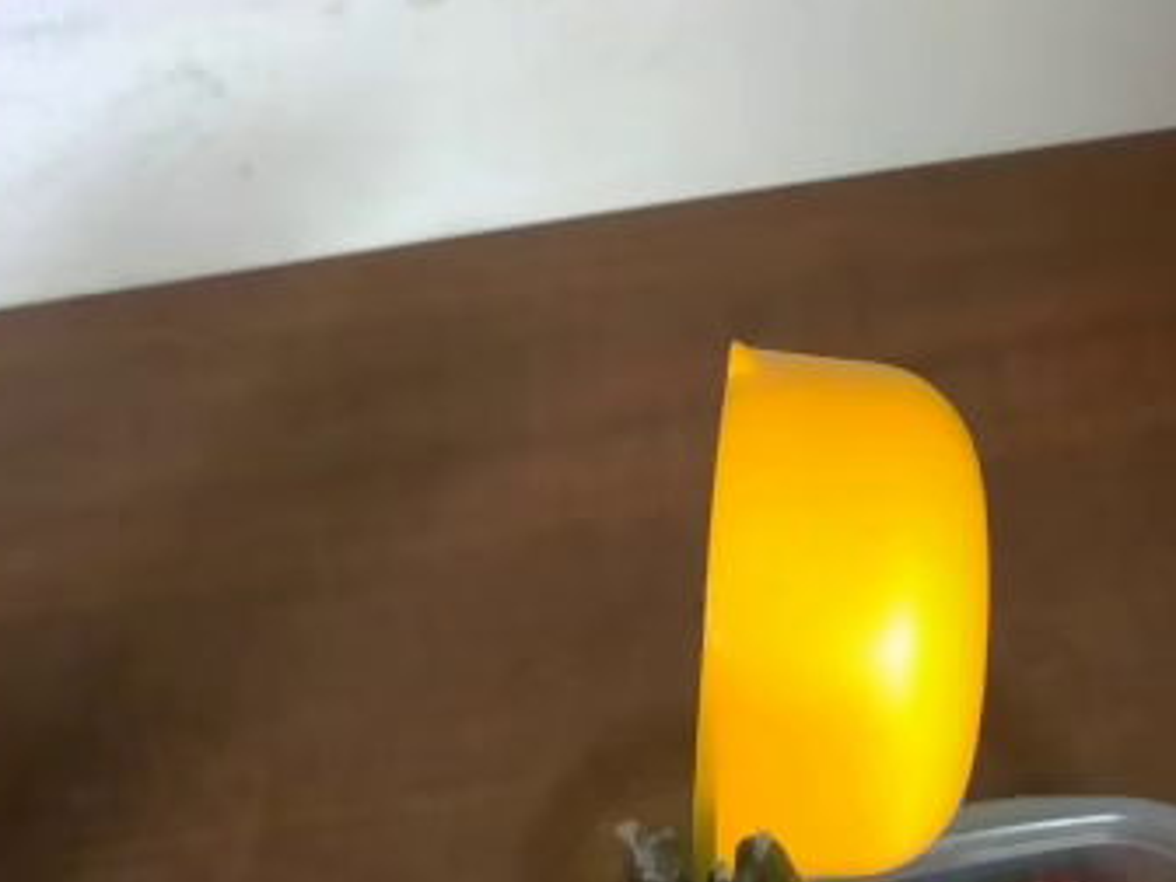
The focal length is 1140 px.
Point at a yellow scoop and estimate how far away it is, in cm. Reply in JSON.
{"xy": [848, 575], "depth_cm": 11.0}
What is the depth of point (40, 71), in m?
0.390
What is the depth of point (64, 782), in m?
0.377
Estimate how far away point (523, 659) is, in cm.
39.1
